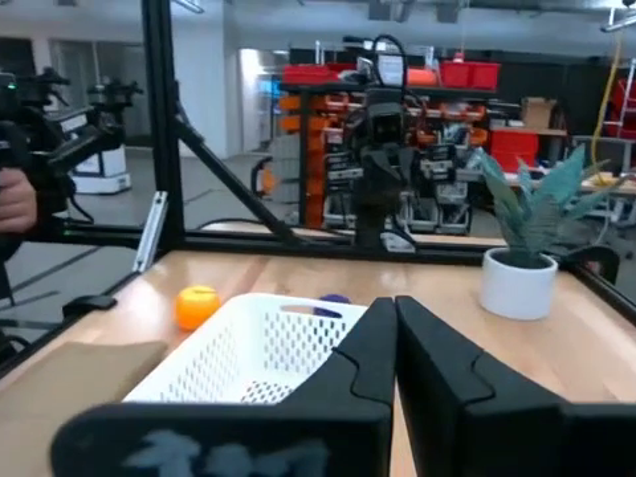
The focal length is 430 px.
Operator: Give me the range from the camera to pixel <437, 326>. Answer in mm.
Robot: around 82mm
Operator: Pixel <314, 269>: more than 300mm from the lens or not? Yes or no?
Robot: yes
Operator: Based on this photo, what's the distance between pixel <314, 269> and pixel <505, 309>, in mm?
Robot: around 306mm
Operator: Kindly provide the distance between pixel <628, 372> and pixel <437, 326>. Answer in mm.
Robot: around 496mm
Operator: Between pixel <505, 309> and pixel <9, 308>, which is at greater depth?
Robot: pixel <9, 308>
Operator: Pick the farther one: pixel <628, 372> or pixel <367, 104>.
Robot: pixel <367, 104>
Operator: depth of pixel <135, 210>
Answer in mm.
Robot: around 3596mm
